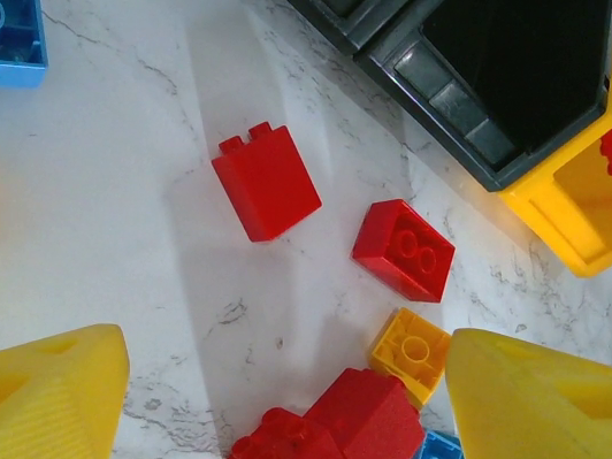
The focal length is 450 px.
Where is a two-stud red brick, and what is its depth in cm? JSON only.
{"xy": [264, 180], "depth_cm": 17.9}
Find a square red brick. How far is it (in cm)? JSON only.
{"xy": [402, 250], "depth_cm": 21.3}
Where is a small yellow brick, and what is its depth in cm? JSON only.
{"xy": [413, 351], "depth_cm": 21.6}
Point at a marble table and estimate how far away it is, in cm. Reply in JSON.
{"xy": [124, 166], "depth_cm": 16.3}
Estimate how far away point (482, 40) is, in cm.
30.2
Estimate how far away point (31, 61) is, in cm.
13.1
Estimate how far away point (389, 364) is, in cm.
21.0
